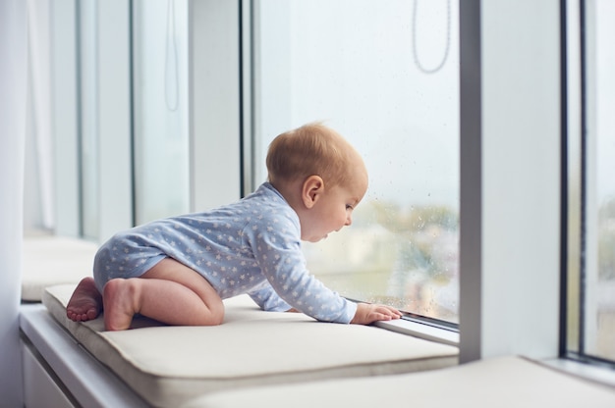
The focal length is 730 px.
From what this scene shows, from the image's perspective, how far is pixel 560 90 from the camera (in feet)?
3.26

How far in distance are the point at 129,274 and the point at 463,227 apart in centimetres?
58

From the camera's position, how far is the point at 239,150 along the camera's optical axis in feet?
6.78

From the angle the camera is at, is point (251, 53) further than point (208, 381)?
Yes

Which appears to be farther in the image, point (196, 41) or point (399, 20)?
point (196, 41)

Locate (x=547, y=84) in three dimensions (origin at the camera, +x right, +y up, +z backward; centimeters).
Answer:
(32, 16, -98)

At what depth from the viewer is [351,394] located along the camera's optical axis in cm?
75

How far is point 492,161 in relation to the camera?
928mm

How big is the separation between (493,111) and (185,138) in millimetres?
1704

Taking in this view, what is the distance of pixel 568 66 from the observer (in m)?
1.00

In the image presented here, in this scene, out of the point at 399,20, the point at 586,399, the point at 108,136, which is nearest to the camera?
the point at 586,399

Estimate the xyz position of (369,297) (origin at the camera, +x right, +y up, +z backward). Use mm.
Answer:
(134, -202, -1562)

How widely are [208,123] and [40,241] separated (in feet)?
5.85

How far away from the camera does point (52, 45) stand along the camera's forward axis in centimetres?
400

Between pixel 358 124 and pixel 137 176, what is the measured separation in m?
1.66

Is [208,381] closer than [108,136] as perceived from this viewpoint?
Yes

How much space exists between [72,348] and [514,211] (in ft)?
2.49

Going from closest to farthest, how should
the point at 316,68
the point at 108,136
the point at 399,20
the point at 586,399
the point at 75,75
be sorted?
the point at 586,399 → the point at 399,20 → the point at 316,68 → the point at 108,136 → the point at 75,75

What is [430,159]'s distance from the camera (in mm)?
1339

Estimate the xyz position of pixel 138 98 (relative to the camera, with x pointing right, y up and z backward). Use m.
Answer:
(-0.70, 0.44, -3.01)

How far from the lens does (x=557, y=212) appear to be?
0.99 metres

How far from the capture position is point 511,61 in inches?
37.3

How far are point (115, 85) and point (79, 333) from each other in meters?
2.05
